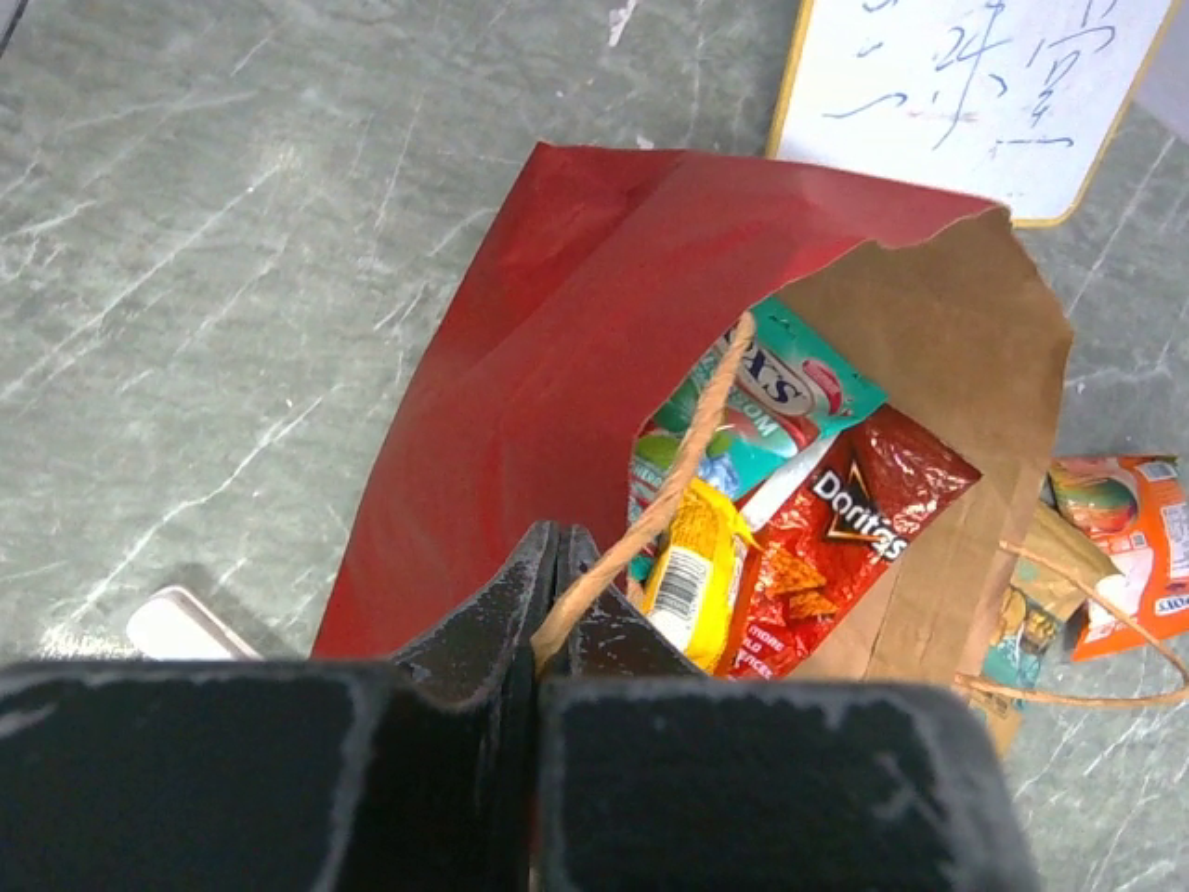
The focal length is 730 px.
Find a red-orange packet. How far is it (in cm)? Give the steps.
Position in the image: (885, 478)
Edges: (780, 509), (865, 590)
Span in pixels = √((865 − 780)² + (590 − 509)²) = 117 px
Physical span ≈ 6.1 cm
Depth = focal length × physical span ÷ span in pixels = 730 × 6.1 ÷ 117 = 38.1 cm
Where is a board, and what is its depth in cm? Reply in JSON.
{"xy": [979, 97], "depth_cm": 47.8}
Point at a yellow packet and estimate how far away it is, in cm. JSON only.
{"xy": [692, 590], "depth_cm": 32.7}
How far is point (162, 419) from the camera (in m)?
0.39
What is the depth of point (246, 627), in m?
0.41
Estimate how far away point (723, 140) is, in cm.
49.6
